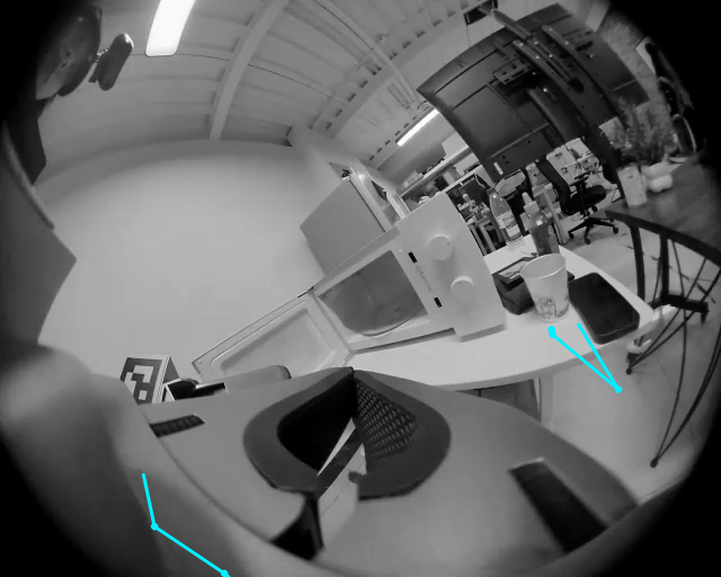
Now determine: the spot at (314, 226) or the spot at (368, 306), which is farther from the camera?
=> The spot at (314, 226).
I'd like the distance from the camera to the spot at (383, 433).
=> Approx. 0.072 metres.
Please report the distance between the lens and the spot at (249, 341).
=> Approx. 0.351 metres.
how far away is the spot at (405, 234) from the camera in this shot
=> Approx. 0.290 metres.
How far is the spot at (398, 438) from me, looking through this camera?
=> Approx. 0.063 metres.
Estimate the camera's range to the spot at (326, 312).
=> Approx. 0.510 metres.
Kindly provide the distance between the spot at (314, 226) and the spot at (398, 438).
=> Approx. 1.203 metres.
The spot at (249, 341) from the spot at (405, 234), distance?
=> Approx. 0.411 metres.
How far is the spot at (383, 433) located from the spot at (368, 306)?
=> Approx. 0.591 metres.
